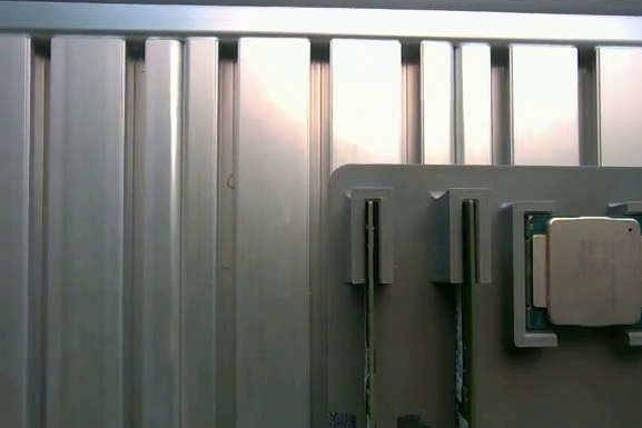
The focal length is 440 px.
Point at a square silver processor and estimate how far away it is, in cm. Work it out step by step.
Location: (594, 266)
Endpoints: (594, 217), (594, 326)
Apparent span = 326 - 217 = 109 px
Physical span ~ 4.3 cm
Depth = focal length * physical span / apparent span = 440 * 4.3 / 109 = 17.4 cm
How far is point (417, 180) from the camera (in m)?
0.18
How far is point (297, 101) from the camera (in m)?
0.19
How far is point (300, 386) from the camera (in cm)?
18.6
